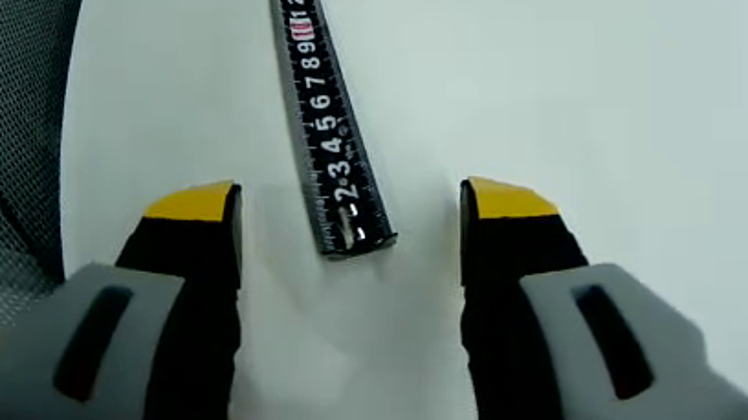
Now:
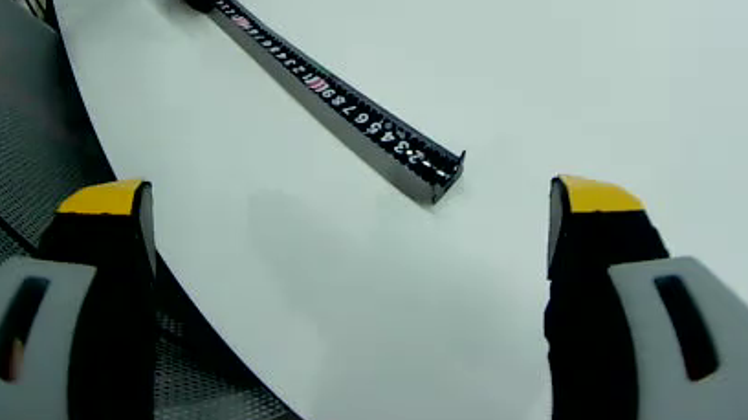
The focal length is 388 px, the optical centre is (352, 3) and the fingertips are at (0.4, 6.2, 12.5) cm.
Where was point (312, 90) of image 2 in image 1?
[290, 35]
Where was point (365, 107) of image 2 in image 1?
[334, 89]
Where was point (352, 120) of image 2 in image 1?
[307, 98]
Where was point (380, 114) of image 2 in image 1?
[343, 109]
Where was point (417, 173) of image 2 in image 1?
[329, 215]
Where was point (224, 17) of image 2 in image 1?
out of view
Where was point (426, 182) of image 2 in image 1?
[330, 235]
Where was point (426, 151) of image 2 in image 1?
[362, 194]
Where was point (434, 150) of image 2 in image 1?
[372, 201]
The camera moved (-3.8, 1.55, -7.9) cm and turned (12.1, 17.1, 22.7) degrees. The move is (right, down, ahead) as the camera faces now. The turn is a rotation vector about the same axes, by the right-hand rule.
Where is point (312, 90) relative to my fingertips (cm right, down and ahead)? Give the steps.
Same point in image 1: (290, 35)
Lens distortion: small
Corrected for the turn = (290, 35) rotated by (-12.1, -17.1, -22.7) degrees = (196, 176)
Parallax in x = 196 - 312 = -116 px
Pixels from centre = 196 - 352 = -156 px
Depth = (focal length * move right - pixels from centre * move ahead) / parallax = (388 * (-3.8) - (-156) * (-7.9)) / (-116) = (-1474.4 - 1232.4) / (-116) = -2706.8 / (-116) = 23.3 cm
Right of the camera = (x - centre x) * depth / focal length = (312 - 352) * 23.3 / 388 = -2.4 cm
Down from the camera = (y - centre y) * depth / focal length = (90 - 3) * 23.3 / 388 = 5.2 cm
Offset = (right, down, depth) - fingertips = (-2.4, 5.2, 23.3) - (0.4, 6.2, 12.5) = (-2.8, -1.0, 10.8) cm
Between the fingers? no
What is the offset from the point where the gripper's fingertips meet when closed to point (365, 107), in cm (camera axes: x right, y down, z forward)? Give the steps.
Same point in image 1: (334, 89)
Lens distortion: small
Corrected for the turn = (334, 89) rotated by (-12.1, -17.1, -22.7) degrees = (267, 210)
Parallax in y = 210 - 107 = 103 px
Pixels from centre = 210 - 3 = 207 px
Depth = (focal length * move down - pixels from centre * move ahead) / parallax = (388 * 1.55 - 207 * (-7.9)) / 103 = (601.4 - (-1635.3)) / 103 = 2236.7 / 103 = 21.7 cm
Right of the camera = (x - centre x) * depth / focal length = (365 - 352) * 21.7 / 388 = 0.7 cm
Down from the camera = (y - centre y) * depth / focal length = (107 - 3) * 21.7 / 388 = 5.8 cm
Offset = (right, down, depth) - fingertips = (0.7, 5.8, 21.7) - (0.4, 6.2, 12.5) = (0.3, -0.4, 9.2) cm
Between the fingers? no
